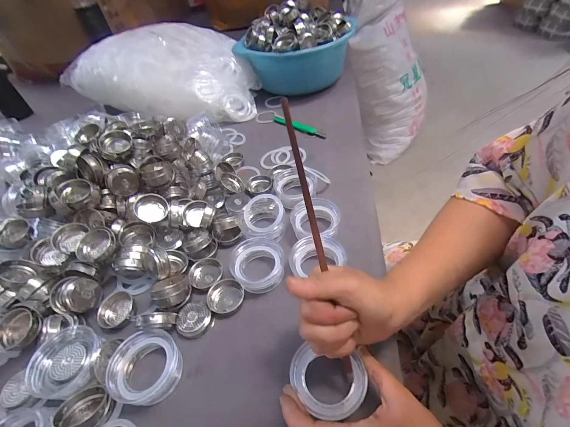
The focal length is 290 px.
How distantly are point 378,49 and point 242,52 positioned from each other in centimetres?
79.5

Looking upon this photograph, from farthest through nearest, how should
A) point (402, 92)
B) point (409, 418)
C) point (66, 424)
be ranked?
point (402, 92) > point (66, 424) > point (409, 418)

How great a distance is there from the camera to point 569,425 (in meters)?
0.189

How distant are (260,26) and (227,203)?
49.1 centimetres

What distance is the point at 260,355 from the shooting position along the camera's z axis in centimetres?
31.4

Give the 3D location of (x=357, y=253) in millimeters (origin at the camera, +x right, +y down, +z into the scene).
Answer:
(98, 53, 388)

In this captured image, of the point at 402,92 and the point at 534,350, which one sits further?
the point at 402,92

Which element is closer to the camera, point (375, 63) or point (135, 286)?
point (135, 286)

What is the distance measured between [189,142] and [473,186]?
44.7cm

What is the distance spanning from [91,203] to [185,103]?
1.092ft

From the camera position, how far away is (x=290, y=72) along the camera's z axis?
2.178 feet

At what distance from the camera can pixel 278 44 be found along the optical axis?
25.40 inches

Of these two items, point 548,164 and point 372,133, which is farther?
point 372,133

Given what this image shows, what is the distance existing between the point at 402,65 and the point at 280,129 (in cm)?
102.6

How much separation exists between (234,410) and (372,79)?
1.380 m

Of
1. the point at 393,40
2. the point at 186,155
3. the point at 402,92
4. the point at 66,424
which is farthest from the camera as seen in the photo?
the point at 402,92

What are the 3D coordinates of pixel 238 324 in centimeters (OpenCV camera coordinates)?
(-5.4, 13.2, 34.1)

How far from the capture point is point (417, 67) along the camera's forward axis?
1426 mm

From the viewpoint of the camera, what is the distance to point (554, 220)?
0.724 feet

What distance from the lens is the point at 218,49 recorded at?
2.290 feet

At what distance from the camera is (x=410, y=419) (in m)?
0.218

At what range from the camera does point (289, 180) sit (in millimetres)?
488

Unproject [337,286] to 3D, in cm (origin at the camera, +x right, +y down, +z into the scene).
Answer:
(4.0, 5.5, 21.9)
